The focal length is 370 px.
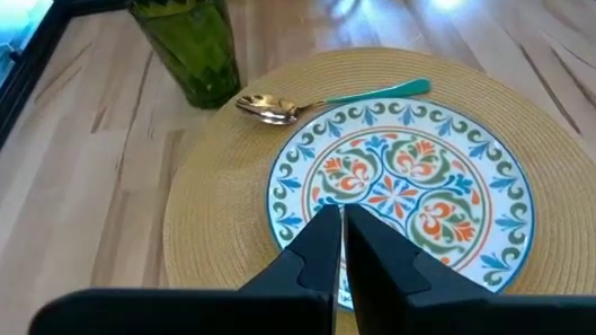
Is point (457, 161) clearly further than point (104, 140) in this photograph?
No

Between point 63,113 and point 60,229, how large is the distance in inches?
6.28

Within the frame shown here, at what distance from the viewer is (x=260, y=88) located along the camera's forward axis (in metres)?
0.40

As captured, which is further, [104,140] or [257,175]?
[104,140]

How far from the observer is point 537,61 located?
0.37 m

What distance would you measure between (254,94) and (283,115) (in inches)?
2.25

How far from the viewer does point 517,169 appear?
27.9cm

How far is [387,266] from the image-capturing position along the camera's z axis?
68 millimetres

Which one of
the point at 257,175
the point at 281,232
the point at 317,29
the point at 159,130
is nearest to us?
the point at 281,232

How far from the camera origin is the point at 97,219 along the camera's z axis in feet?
1.07

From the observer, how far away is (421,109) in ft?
1.09

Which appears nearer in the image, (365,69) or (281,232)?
(281,232)

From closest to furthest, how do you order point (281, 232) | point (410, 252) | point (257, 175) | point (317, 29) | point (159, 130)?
point (410, 252) < point (281, 232) < point (257, 175) < point (159, 130) < point (317, 29)

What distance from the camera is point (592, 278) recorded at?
240 mm

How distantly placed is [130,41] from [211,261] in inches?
13.88

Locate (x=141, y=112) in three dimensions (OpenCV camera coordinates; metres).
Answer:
(-0.171, -0.061, 0.403)

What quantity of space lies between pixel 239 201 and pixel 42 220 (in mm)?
183

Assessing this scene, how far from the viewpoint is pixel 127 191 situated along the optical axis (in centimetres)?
34.1

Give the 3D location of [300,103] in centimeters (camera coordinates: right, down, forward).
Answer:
(0.3, -6.6, 37.6)

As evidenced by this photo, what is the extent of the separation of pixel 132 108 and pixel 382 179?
28.5cm

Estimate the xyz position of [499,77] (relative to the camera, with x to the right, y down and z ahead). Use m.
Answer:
(0.207, -0.092, 0.363)

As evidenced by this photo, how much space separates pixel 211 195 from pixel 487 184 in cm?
22.9

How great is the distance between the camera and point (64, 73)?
46.4cm
